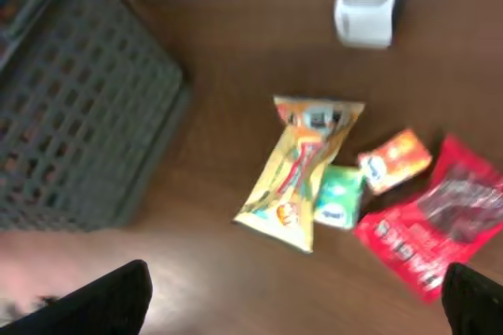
Does the yellow snack packet @ [276, 212] appear to the left or to the right of the orange packet @ [389, 164] in the frame? left
Compared with the orange packet @ [389, 164], is the grey basket @ [94, 94] further right or left in the photo? left
Quick one: the orange packet @ [389, 164] narrower than 0.088 metres? yes
which direction does the grey basket @ [94, 94] need to be dragged to reach the green packet @ [338, 200], right or left? right
The yellow snack packet @ [276, 212] stays where it is. Does the grey basket @ [94, 94] need to move up or down in the image to get there? down
When the grey basket @ [94, 94] is moved to the orange packet @ [389, 164], is the motion up or down in the image? down
Considering only width, is the green packet @ [338, 200] too wide to pass between fingers opened to 0.02 metres? yes
Compared to the grey basket @ [94, 94], which way vertically is the green packet @ [338, 200] in the image, down or up? down
